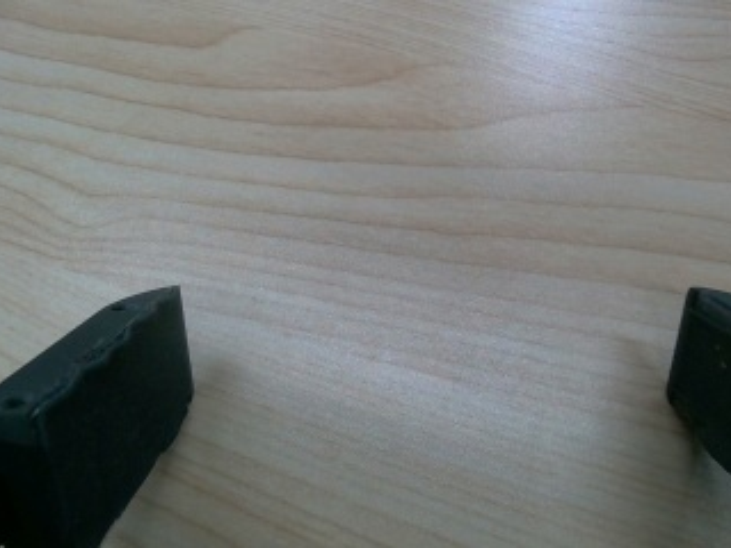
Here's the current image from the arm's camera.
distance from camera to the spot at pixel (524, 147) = 0.125 metres.
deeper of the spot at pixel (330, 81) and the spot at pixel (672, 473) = The spot at pixel (330, 81).
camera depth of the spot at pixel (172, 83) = 0.139 metres.
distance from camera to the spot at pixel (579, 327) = 0.102 metres.
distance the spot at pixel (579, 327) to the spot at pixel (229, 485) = 0.076 metres.
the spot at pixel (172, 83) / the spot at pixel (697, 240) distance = 0.140 metres.
